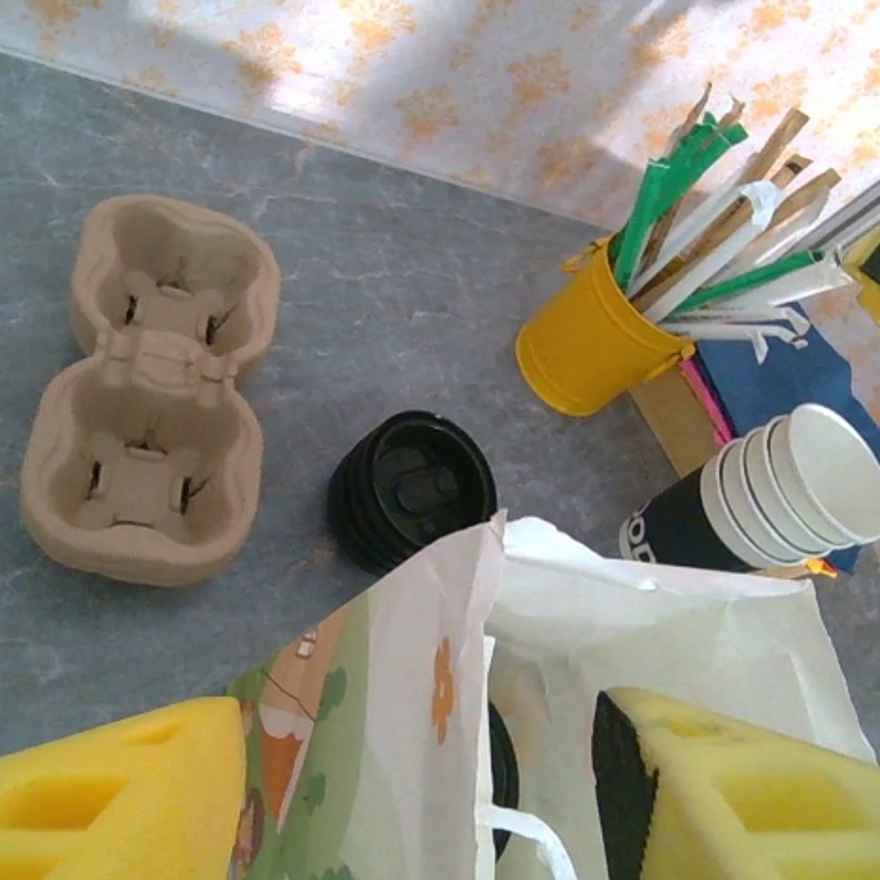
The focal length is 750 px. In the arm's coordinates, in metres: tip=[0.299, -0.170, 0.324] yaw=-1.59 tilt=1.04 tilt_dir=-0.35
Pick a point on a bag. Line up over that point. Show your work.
Bag: pixel (367, 727)
Spot straight below the gripper: (92, 825)
Offset right in the picture ≈ 0.043 m
Offset up in the picture ≈ 0.018 m
Picture right, in the arm's axes = (cos(yaw), sin(yaw)) = (cos(-1.59), sin(-1.59)) = (-0.019, -1.000)
Picture up, in the arm's axes = (-sin(yaw), cos(yaw)) = (1.000, -0.019)
Move = offset right * picture right + offset up * picture up = 0.043 * (-0.019, -1.000) + 0.018 * (1.000, -0.019) = (0.017, -0.043) m
New position = tip + move = (0.299, -0.170) + (0.017, -0.043) = (0.316, -0.213) m
Length of the move = sqrt(0.017^2 + (-0.043)^2) = 0.046 m
Lined up to begin with (within 0.02 m)? 0.046 >= 0.02, so no
